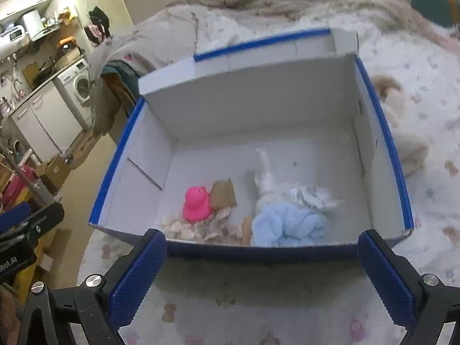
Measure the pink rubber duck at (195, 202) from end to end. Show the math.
Real size ≈ 4.9 cm
Edge pixels: (193, 186), (198, 221)
Size in pixels = sqrt((198 - 193)^2 + (221 - 186)^2) = 35 px
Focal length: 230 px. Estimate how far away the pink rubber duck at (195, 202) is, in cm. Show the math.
Distance from the camera = focal length * real size / size in pixels = 230 * 4.9 / 35 = 32.2 cm
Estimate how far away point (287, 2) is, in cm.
114.3
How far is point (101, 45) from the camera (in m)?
0.73
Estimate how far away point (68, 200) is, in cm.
131.5
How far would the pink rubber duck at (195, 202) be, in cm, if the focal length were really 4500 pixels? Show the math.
Distance from the camera = focal length * real size / size in pixels = 4500 * 4.9 / 35 = 630.0 cm
